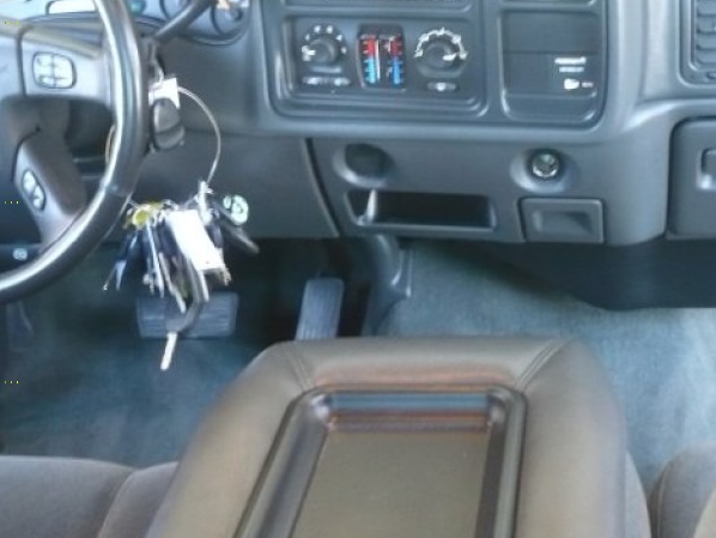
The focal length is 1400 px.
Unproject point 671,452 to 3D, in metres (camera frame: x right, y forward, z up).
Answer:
(0.45, 2.02, -0.26)

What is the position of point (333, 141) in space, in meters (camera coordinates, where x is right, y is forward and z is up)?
(-0.03, 1.83, 0.17)

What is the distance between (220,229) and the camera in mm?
1636

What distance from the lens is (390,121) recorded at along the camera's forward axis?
1.77 m

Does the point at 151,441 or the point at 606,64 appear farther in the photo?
the point at 151,441

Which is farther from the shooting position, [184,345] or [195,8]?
[184,345]

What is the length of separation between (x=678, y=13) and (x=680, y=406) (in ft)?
2.25

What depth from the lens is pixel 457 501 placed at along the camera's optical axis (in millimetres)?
1178

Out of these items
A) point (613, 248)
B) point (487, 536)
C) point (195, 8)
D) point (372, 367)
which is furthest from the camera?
point (613, 248)

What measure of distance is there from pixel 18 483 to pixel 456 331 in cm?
101

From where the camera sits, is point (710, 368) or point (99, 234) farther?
point (710, 368)

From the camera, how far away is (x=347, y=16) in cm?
170

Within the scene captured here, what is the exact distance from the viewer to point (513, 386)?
4.26ft

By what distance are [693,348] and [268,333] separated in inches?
27.1

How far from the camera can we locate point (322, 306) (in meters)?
2.23

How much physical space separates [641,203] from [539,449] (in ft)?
2.24

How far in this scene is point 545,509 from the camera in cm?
111

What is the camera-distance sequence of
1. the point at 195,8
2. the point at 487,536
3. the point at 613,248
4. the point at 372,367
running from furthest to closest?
the point at 613,248, the point at 195,8, the point at 372,367, the point at 487,536

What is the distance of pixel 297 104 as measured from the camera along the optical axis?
1.79 metres

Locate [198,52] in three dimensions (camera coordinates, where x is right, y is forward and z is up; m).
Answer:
(-0.20, 1.77, 0.27)

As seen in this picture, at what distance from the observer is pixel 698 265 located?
6.81 ft

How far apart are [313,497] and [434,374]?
19 centimetres

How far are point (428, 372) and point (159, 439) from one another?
0.98 m
